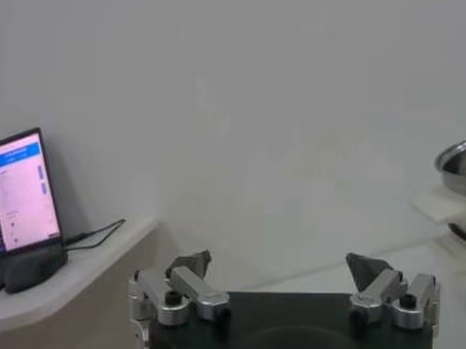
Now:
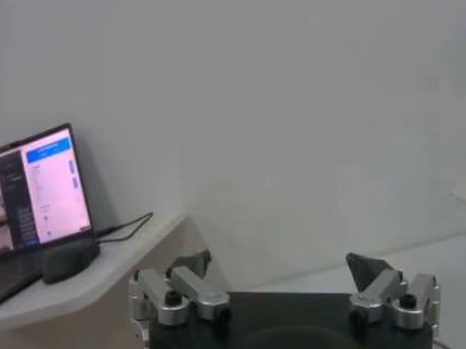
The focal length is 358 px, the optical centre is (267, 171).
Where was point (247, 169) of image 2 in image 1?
[221, 176]
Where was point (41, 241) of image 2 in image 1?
[7, 248]
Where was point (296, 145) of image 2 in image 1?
[269, 153]
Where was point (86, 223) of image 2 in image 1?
[54, 230]
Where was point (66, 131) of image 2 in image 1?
[36, 136]
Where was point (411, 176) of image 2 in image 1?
[381, 184]
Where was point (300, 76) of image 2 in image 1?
[274, 85]
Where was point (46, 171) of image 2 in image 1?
[13, 177]
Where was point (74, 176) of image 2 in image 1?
[43, 181]
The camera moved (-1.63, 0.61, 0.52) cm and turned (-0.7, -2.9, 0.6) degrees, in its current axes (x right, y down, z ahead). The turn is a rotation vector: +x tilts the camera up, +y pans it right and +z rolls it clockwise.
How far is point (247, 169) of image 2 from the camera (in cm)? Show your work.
Same point in image 1: (221, 176)
Lens distortion: small
Without the rotation = (221, 176) rotated by (0.7, 2.9, -0.6) degrees = (239, 172)
Disparity in x = 239 - 247 = -8 px, too small to triangulate
Estimated depth ≈ 72.2 cm
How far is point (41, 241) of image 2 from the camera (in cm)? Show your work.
Same point in image 1: (7, 248)
Lens distortion: small
Without the rotation = (7, 248) rotated by (0.7, 2.9, -0.6) degrees = (35, 243)
Disparity in x = 35 - 41 = -6 px, too small to triangulate
Estimated depth ≈ 74.9 cm
